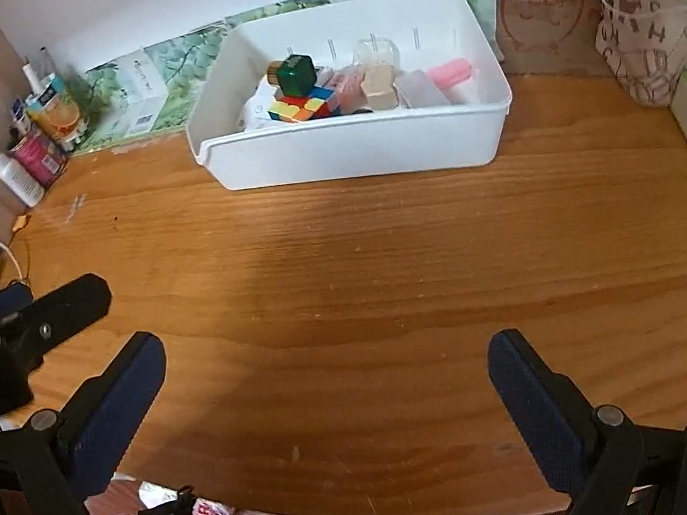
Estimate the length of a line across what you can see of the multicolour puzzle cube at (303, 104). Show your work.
Real span ≈ 7.6 cm
Endpoints: (268, 112), (338, 98)
Span in pixels = √((338 - 268)² + (112 - 98)²) = 71 px
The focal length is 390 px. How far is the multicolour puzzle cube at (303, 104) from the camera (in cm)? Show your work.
Distance from the camera = focal length × real span / span in pixels = 390 × 7.6 / 71 = 41.7 cm
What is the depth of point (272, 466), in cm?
25.6
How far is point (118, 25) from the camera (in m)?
0.48
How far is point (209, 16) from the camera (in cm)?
48.0
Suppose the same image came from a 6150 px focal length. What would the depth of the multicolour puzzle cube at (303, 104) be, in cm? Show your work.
Distance from the camera = focal length × real span / span in pixels = 6150 × 7.6 / 71 = 658.3 cm
